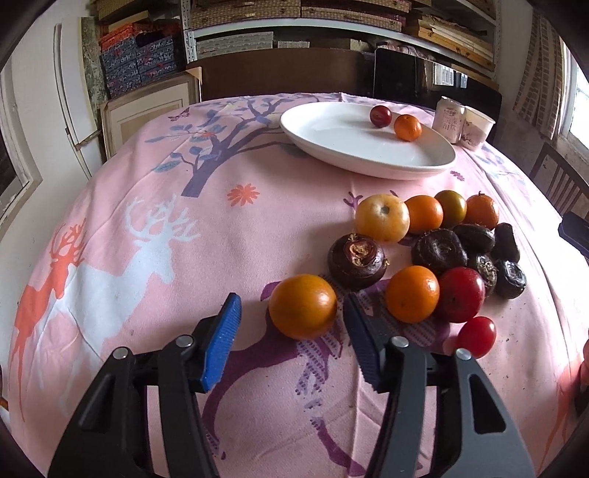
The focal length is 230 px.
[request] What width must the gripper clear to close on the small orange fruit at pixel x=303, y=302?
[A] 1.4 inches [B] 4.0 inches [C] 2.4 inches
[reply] A
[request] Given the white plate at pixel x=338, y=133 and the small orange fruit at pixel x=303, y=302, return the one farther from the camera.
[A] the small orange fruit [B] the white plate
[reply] B
